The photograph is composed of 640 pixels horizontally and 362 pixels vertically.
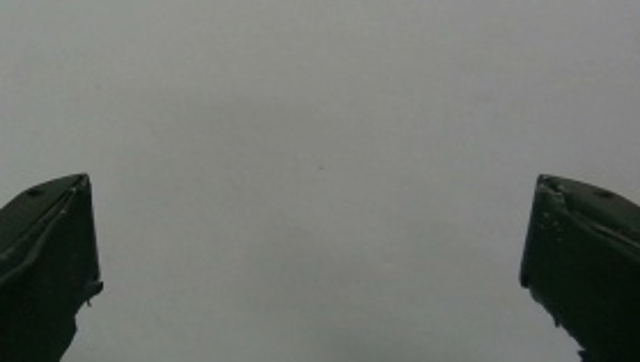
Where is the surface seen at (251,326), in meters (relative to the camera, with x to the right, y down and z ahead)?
(-0.020, 0.042, 0.145)

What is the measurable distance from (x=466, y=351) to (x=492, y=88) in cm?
10.3

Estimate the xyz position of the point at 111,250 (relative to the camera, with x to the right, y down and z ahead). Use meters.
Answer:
(-0.066, 0.022, 0.152)

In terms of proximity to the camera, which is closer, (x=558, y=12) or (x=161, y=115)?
(x=161, y=115)

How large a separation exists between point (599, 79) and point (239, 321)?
0.551 ft

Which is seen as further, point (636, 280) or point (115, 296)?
point (115, 296)

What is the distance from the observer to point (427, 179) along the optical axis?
0.579ft

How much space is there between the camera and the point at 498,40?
0.704 feet

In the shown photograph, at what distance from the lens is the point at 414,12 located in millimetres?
220

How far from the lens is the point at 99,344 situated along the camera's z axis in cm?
13.7

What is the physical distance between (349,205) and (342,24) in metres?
0.088

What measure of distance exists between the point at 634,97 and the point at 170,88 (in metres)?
0.178

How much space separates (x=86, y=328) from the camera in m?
0.138

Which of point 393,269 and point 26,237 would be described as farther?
point 393,269

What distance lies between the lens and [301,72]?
0.649 ft

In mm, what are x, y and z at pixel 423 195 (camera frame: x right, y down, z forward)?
(34, 5, 173)

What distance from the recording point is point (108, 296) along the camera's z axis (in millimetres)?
144

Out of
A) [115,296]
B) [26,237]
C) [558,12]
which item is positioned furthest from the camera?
[558,12]

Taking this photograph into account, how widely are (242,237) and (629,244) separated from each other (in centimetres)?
10.8

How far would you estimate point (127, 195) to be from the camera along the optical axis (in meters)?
0.162

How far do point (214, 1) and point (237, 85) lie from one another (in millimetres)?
52

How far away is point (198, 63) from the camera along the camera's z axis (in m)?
0.196

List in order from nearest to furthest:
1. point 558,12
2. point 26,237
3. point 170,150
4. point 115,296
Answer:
point 26,237, point 115,296, point 170,150, point 558,12
